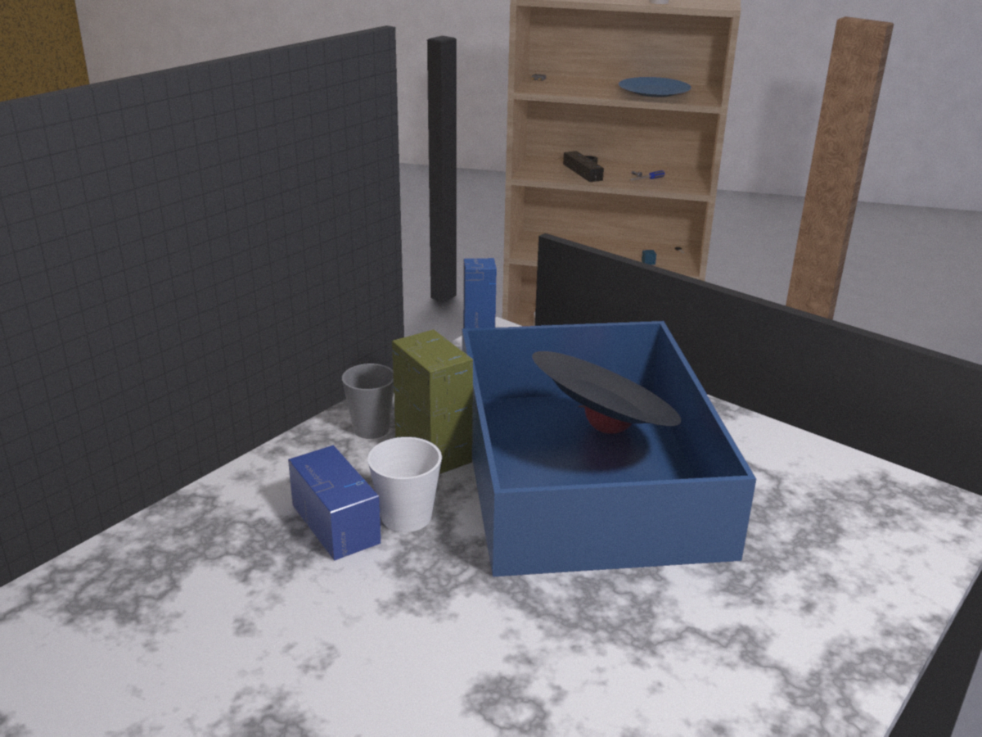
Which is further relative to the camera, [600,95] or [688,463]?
[600,95]

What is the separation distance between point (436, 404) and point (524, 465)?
0.528 ft

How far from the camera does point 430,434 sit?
1.30 m

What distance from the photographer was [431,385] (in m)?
1.26

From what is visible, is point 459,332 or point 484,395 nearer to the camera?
point 484,395

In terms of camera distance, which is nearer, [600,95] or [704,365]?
[704,365]

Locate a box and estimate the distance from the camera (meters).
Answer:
[335, 502], 1.159 meters

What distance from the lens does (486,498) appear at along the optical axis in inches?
46.94

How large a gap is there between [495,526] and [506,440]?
0.29 meters

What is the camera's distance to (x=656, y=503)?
3.718ft

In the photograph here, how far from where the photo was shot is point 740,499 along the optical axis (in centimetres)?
114.5

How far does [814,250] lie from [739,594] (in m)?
2.22

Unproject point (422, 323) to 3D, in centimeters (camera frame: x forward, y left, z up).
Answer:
(333.4, 22.9, 14.9)

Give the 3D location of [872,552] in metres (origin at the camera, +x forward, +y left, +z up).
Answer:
(1.210, -0.463, -0.223)

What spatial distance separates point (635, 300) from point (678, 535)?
63.6cm

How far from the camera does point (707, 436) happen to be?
4.190 feet

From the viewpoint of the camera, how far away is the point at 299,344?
5.661 ft

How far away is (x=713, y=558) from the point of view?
3.885ft
